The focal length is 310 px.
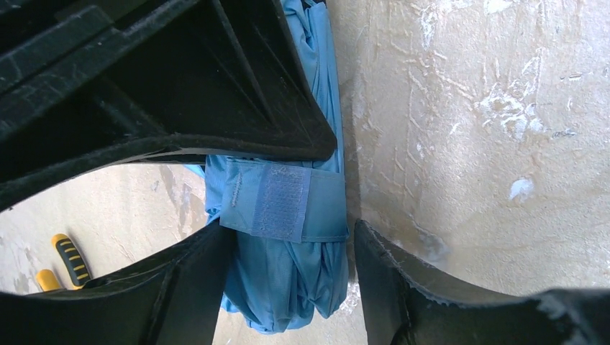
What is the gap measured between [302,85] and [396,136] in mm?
55

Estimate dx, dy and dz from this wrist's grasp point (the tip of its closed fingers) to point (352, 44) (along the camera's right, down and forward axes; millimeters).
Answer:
(29, -90, 6)

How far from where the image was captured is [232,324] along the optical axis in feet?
0.710

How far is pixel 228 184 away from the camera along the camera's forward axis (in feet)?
0.413

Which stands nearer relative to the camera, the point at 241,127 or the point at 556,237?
the point at 241,127

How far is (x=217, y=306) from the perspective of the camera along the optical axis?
12.0 cm

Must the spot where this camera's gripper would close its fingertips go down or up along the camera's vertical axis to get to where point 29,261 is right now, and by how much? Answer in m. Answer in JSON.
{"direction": "down", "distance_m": 0.082}

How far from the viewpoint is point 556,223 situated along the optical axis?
122 millimetres

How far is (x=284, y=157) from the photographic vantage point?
0.391ft

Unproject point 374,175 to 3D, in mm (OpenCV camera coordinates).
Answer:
(32, 0, 156)

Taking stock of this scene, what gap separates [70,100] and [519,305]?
88 millimetres

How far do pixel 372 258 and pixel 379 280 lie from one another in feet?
0.037

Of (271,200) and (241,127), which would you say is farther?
(271,200)

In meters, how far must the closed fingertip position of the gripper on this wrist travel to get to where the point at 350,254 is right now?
0.039

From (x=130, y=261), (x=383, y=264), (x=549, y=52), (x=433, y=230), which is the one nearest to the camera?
(x=383, y=264)

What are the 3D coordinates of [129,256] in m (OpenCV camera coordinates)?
(-0.159, 0.071, 0.270)

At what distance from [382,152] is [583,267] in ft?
0.300

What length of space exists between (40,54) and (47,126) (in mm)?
16

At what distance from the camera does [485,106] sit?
12.9 cm

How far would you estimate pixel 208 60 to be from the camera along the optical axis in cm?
9.1

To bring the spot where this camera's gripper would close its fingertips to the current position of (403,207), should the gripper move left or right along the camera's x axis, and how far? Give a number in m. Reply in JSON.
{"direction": "right", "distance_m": 0.053}

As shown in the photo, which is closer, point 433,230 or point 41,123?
point 41,123

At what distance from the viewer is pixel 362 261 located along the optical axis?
0.124m

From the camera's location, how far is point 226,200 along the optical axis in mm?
125

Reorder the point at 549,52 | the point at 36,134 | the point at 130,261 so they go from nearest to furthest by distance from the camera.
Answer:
the point at 36,134 → the point at 549,52 → the point at 130,261

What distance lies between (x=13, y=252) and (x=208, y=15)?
0.494 m

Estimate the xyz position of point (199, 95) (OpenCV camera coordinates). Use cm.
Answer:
(-3.2, -2.3, 8.8)
